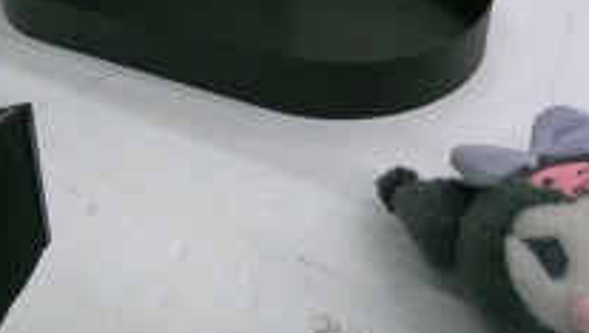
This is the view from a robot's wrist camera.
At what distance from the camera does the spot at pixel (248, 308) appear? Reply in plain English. Roughly 203 millimetres.
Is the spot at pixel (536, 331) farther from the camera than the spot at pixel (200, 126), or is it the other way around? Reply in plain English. The spot at pixel (200, 126), by depth.
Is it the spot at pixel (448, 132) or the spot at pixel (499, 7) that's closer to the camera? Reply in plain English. The spot at pixel (448, 132) is nearer.
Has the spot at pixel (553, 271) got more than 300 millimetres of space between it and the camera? no
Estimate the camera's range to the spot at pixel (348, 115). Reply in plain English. Somewhere near 270 millimetres.
